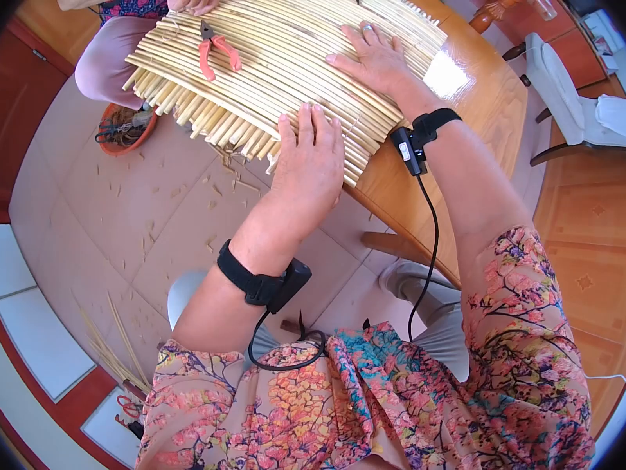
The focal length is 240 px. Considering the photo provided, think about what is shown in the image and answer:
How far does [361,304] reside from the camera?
2.575ft

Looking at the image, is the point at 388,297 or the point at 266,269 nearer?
the point at 266,269

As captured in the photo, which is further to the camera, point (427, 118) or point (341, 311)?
point (341, 311)

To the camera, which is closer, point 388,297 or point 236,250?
point 236,250

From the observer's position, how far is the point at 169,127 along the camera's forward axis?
2.193ft

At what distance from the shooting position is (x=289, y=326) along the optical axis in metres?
0.75

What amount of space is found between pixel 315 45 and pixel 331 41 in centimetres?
2.9

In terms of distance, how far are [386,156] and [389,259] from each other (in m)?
0.54

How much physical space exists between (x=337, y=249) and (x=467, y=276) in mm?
752

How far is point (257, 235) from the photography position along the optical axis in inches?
8.69

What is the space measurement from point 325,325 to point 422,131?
2.235ft

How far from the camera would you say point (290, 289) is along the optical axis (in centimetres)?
28.7

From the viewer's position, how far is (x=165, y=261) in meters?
0.69

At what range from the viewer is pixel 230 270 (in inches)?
9.02

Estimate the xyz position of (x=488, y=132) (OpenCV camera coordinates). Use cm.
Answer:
(34.3, -19.8, 34.4)

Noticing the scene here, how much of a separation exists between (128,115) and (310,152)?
2.780 ft

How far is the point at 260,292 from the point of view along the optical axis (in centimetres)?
23.5

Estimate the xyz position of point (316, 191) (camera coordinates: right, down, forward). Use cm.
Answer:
(0.3, -4.2, 23.1)

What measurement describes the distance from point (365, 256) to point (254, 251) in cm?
63.0

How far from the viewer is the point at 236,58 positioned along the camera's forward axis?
245 mm

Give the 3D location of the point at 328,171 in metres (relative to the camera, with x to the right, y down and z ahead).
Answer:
(0.016, -0.065, 0.241)
